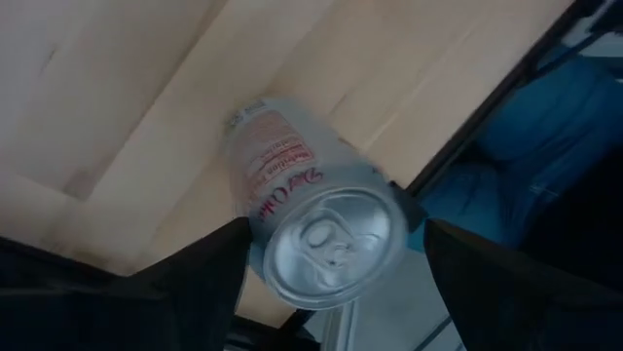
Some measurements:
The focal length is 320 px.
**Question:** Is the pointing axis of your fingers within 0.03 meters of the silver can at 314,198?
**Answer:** yes

